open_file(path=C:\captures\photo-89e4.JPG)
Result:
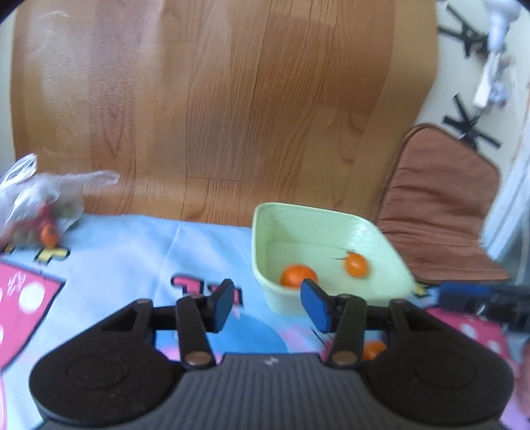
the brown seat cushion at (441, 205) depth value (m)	0.42
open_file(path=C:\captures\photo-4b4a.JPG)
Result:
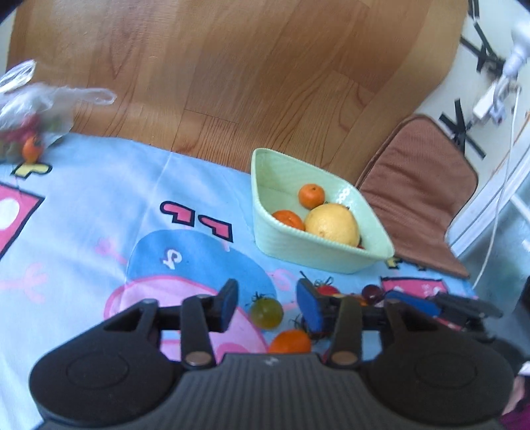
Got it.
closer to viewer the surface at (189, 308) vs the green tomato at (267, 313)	surface at (189, 308)
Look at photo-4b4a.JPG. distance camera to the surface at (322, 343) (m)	0.19
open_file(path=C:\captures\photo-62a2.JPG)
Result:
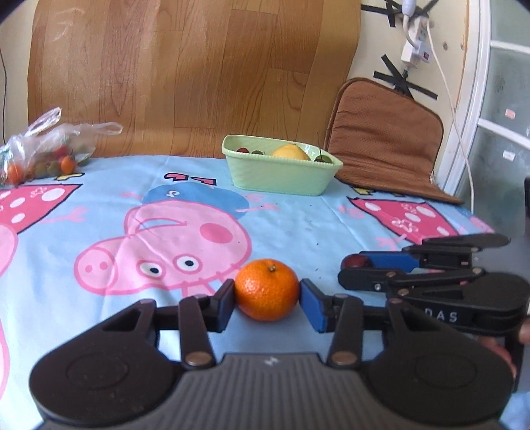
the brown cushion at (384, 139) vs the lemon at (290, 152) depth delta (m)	0.21
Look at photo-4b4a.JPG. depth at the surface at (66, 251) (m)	0.15
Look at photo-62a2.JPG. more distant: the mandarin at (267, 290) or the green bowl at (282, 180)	green bowl
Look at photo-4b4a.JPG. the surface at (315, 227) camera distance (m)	0.25
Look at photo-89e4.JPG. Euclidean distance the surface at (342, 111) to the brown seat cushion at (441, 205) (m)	0.29
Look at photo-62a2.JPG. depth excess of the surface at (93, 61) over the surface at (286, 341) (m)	0.18
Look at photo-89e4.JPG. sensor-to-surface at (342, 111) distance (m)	0.32
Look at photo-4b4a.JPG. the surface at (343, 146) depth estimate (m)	0.41
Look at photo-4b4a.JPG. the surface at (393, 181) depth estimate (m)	0.45
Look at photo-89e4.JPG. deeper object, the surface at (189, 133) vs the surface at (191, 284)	surface at (189, 133)
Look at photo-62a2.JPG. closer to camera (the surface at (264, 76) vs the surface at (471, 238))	surface at (471, 238)
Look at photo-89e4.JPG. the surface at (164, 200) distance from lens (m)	0.37
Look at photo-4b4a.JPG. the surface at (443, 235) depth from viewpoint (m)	0.56
